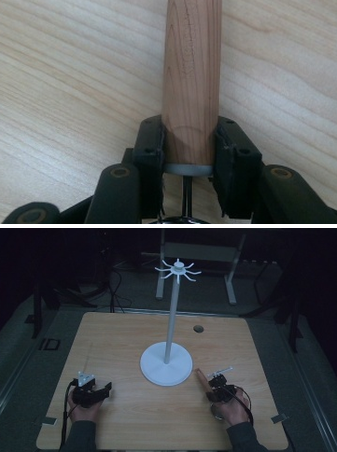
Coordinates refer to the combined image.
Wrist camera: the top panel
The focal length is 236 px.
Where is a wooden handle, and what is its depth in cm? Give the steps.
Location: (192, 66)
Edges: (163, 79), (219, 81)
Apparent size = √((219 − 163)² + (81 − 79)²) = 56 px
Actual size ≈ 2.2 cm
Distance from the camera = focal length × actual size / apparent size = 236 × 2.2 / 56 = 9.3 cm
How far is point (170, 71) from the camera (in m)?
0.09
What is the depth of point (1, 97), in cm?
12.3
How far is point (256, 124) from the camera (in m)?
0.12
